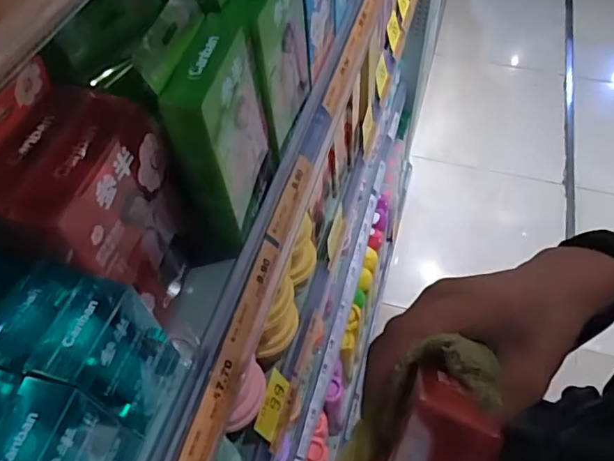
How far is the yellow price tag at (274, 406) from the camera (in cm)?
61.6
